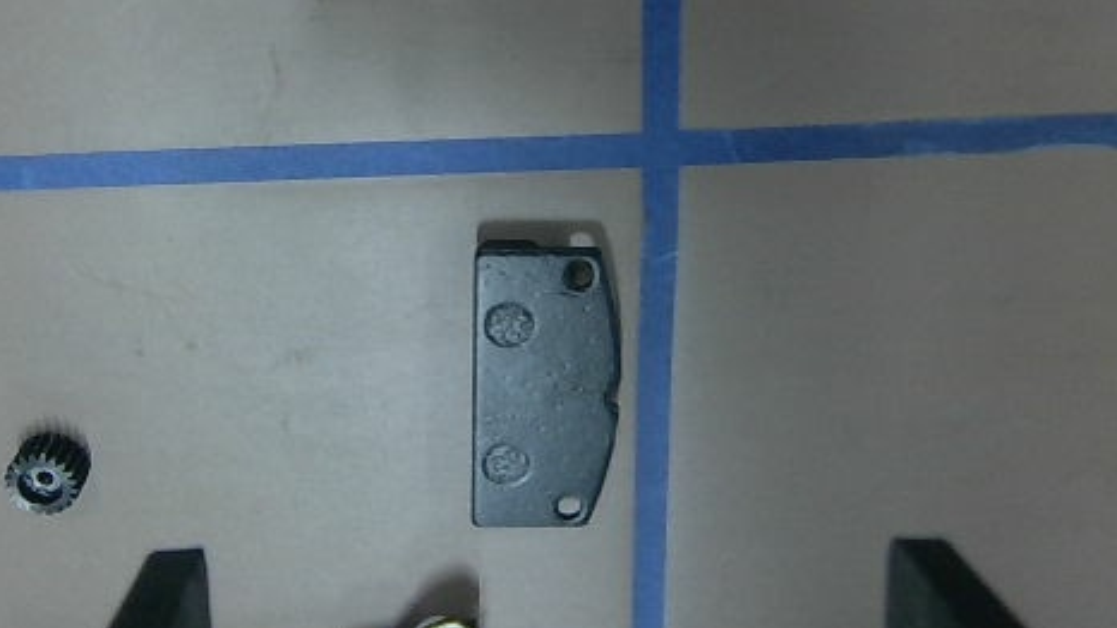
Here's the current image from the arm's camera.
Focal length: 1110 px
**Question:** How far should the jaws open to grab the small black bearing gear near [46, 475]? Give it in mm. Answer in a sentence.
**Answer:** The width of the small black bearing gear near [46, 475] is 20 mm.

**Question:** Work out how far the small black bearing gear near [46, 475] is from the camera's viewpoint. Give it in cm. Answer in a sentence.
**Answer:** The distance between the lens and the small black bearing gear near [46, 475] is 32.7 cm.

